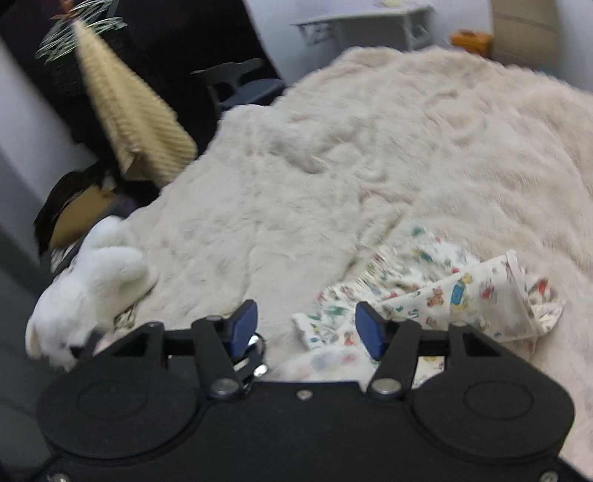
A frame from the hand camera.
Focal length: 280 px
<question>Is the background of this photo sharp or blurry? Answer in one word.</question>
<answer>Blurry</answer>
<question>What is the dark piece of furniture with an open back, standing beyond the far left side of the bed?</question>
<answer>A dark chair</answer>
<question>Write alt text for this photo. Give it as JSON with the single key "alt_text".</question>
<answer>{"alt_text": "A black gripper with blue fingertips over a bed, with patterned fabric lying in front of it."}</answer>
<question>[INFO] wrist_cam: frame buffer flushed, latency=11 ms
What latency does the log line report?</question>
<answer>11 ms</answer>
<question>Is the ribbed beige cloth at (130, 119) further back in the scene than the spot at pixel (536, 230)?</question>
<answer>yes</answer>
